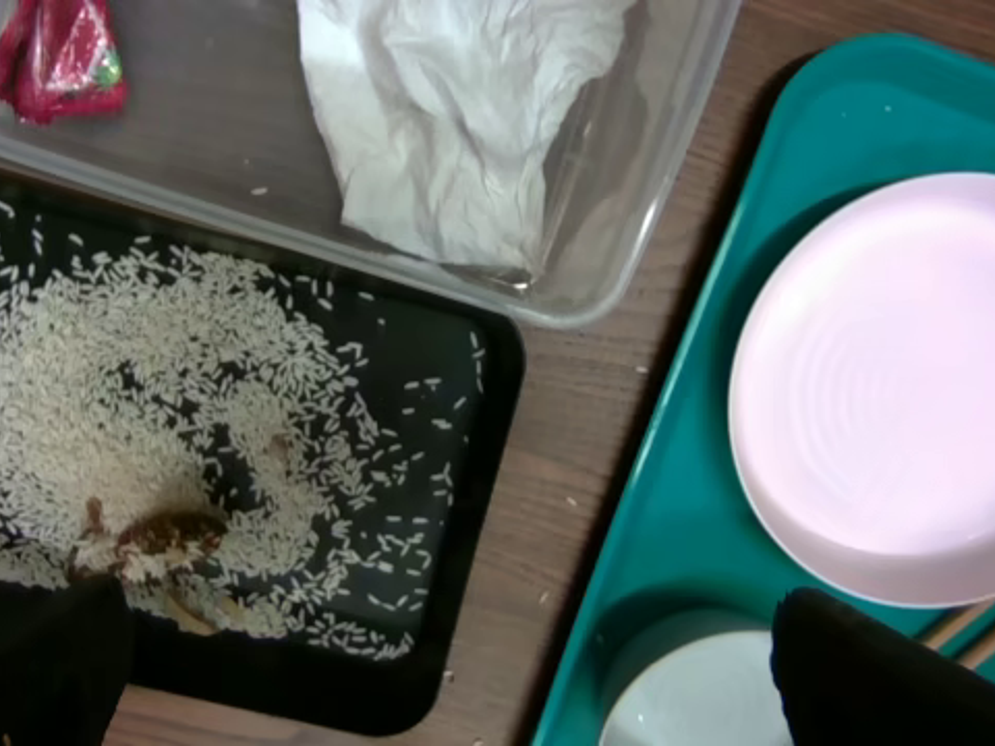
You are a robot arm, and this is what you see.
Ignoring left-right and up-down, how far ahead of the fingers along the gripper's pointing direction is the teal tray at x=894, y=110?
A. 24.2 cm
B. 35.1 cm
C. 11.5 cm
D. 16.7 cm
A

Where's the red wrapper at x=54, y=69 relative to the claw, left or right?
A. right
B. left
B

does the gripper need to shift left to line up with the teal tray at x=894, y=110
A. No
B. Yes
A

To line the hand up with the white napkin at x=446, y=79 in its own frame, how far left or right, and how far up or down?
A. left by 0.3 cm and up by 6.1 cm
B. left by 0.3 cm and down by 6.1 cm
A

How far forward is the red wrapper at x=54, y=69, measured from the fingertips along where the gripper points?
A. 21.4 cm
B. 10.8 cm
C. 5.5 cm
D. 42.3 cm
A

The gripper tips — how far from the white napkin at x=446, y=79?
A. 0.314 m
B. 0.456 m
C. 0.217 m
C

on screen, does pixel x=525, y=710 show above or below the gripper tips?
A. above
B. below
B

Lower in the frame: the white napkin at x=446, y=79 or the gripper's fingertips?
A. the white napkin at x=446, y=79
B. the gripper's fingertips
B

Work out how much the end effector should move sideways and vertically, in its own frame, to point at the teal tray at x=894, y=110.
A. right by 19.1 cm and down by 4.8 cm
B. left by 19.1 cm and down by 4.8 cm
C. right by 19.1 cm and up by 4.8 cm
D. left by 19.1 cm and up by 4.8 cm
C

